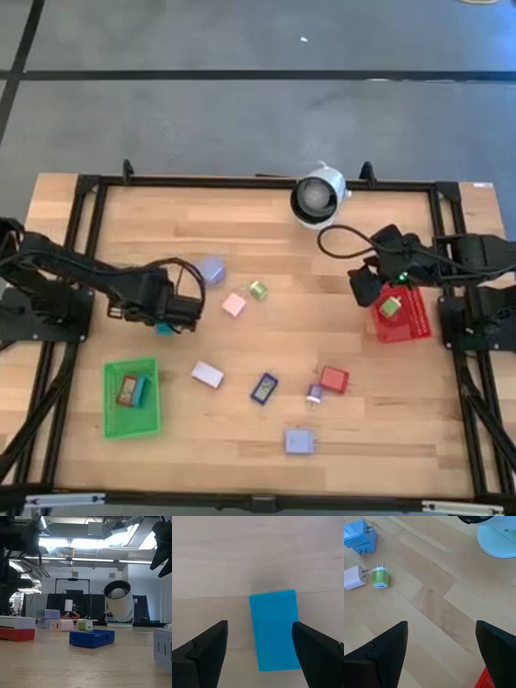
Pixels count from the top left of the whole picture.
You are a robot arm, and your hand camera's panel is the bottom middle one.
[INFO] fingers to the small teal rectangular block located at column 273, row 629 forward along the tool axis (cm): 1.1
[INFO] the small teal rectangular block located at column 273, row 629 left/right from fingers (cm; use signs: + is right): 1.2
